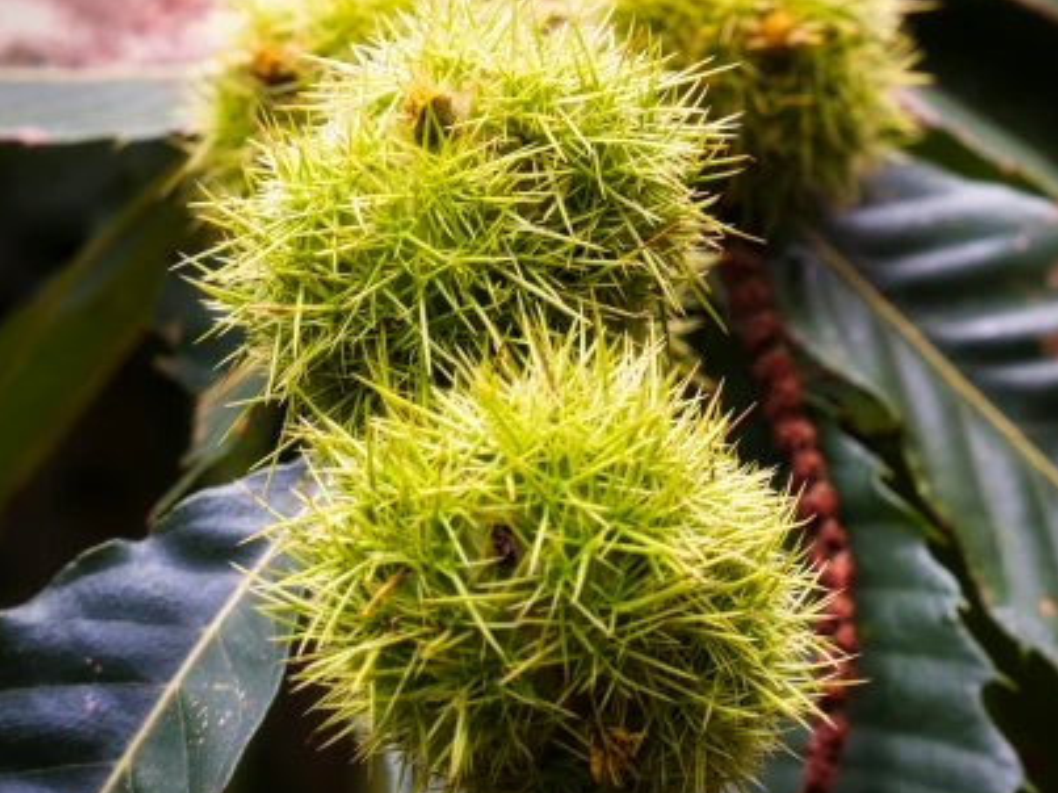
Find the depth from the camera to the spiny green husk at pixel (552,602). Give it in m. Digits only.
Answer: 0.218
